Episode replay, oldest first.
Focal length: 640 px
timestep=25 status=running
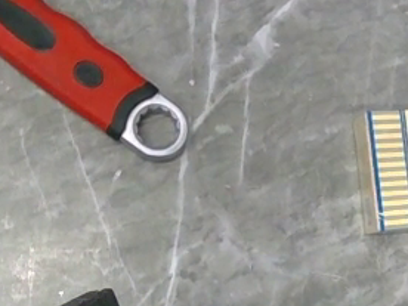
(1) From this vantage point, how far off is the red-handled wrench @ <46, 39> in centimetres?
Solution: About 33.0 centimetres.
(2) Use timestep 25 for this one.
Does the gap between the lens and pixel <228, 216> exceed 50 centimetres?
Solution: nope
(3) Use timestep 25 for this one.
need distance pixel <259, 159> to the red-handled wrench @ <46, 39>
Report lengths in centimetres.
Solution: Around 11.8 centimetres.
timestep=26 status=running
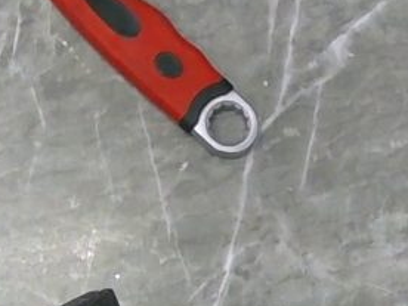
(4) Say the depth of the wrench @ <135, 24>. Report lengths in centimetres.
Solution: Its depth is about 33.0 centimetres.
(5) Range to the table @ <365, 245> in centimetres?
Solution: Looks like 33.4 centimetres.
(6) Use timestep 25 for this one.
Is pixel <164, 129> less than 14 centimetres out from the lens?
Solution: nope
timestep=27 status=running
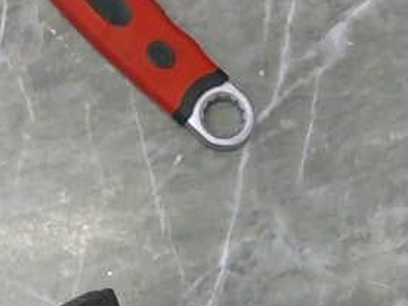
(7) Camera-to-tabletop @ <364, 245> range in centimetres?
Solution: Somewhere near 32.7 centimetres.
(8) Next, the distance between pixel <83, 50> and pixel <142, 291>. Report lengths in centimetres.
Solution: About 11.9 centimetres apart.
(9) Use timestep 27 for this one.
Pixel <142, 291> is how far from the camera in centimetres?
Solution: About 31.3 centimetres from the camera.
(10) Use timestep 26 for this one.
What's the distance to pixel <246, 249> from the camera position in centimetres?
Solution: The camera is 32.8 centimetres from pixel <246, 249>.
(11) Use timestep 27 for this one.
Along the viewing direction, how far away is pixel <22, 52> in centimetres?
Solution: Close to 32.7 centimetres.
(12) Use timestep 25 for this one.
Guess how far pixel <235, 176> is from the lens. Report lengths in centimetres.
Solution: Approximately 34.2 centimetres.
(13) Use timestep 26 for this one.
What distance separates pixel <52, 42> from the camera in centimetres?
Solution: About 34.1 centimetres.
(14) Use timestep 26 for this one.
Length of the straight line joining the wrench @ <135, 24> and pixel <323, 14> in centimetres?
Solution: I get 10.3 centimetres.
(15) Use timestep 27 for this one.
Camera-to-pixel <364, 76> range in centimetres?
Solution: The depth is 34.3 centimetres.
